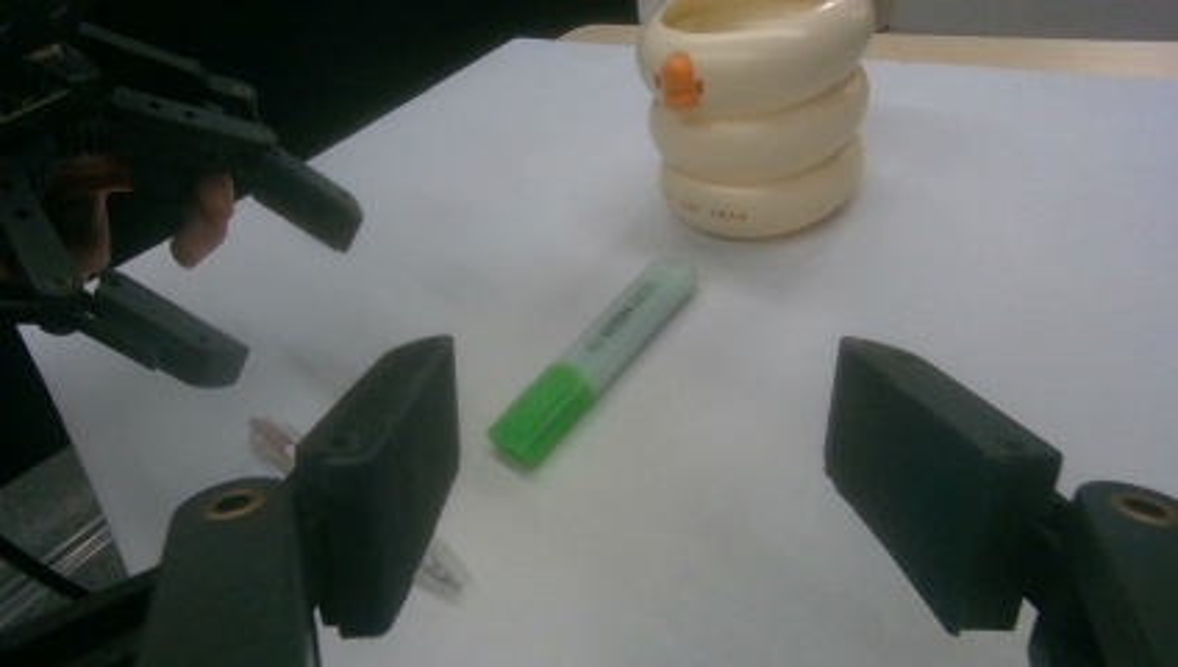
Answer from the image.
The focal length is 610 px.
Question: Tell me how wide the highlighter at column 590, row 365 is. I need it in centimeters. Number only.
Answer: 2.3

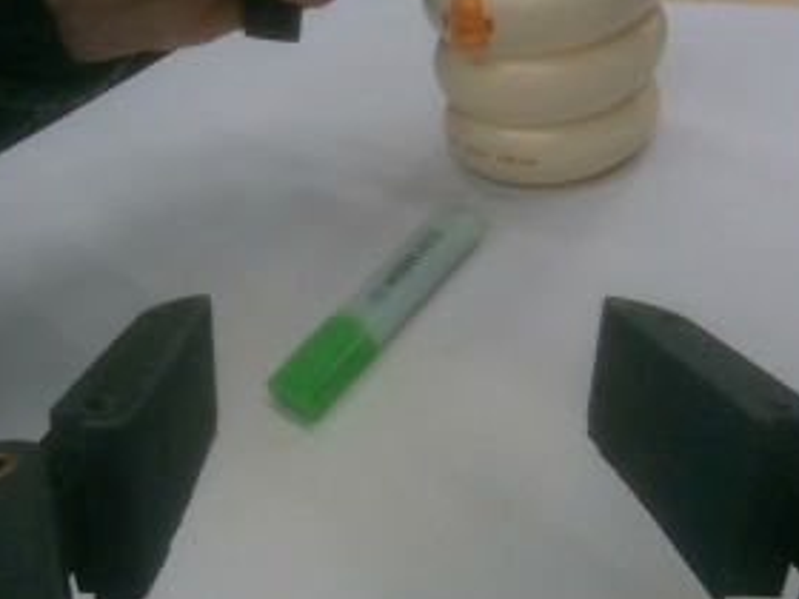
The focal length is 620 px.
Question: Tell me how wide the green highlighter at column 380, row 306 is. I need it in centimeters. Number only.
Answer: 2.3

